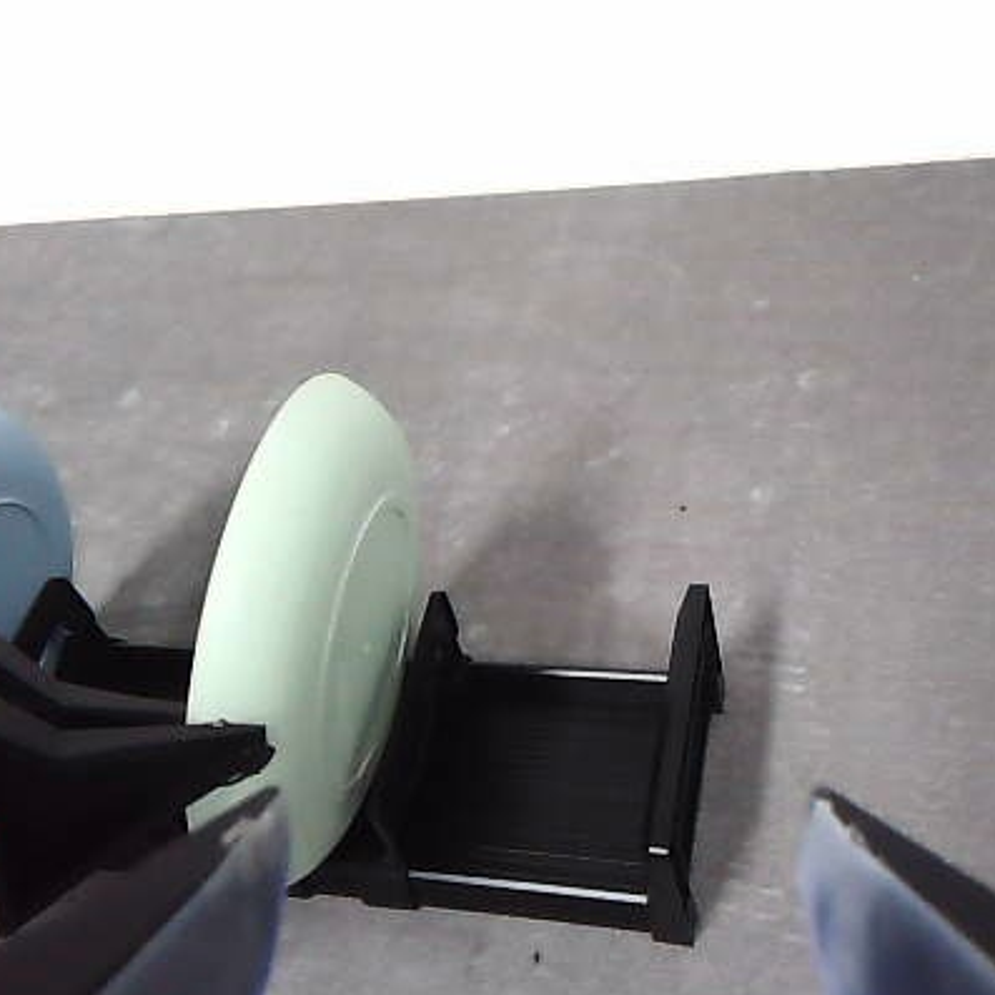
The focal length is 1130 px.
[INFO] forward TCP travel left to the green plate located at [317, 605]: 22.0 centimeters
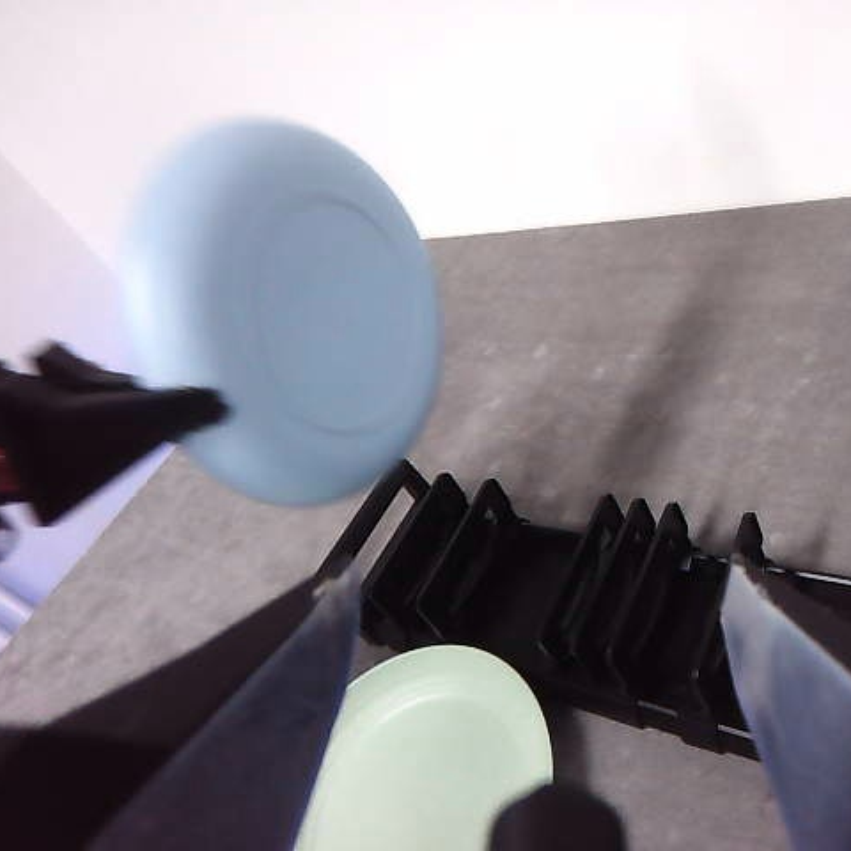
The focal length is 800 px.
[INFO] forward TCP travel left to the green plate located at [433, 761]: 28.3 centimeters
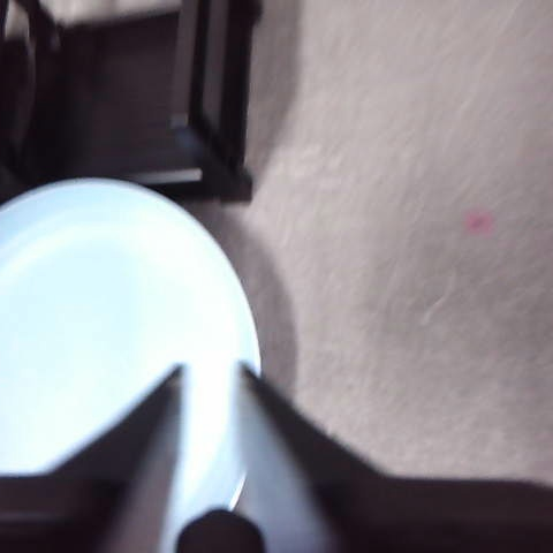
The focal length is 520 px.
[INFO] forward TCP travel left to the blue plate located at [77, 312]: 13.2 centimeters
